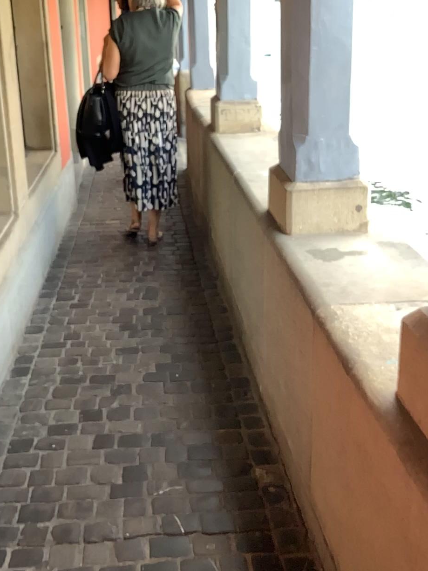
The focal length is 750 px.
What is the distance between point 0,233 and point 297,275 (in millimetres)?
1677

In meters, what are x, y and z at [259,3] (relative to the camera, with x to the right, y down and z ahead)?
(0.26, -1.60, 4.17)

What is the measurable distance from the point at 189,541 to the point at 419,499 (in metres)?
1.00

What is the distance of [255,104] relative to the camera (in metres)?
4.32

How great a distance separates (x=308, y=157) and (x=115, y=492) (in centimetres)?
122

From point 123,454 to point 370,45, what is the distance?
157 cm

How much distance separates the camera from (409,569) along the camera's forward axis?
138 cm

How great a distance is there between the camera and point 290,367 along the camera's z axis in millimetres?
2245

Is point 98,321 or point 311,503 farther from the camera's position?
point 98,321

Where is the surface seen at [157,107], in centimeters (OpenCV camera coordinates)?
(-33, -106, 441)

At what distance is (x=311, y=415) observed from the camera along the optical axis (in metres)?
2.11

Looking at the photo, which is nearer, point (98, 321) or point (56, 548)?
point (56, 548)

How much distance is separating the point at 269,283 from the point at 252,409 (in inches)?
23.0

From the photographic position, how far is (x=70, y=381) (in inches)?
119

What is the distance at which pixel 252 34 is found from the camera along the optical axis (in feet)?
14.0

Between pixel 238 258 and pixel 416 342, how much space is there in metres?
1.86

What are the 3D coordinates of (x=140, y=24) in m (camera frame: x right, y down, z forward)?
(-0.43, -1.51, 4.24)

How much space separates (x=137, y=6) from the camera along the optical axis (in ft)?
13.9

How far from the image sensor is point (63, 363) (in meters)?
3.15

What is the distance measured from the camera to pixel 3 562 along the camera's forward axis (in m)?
2.07
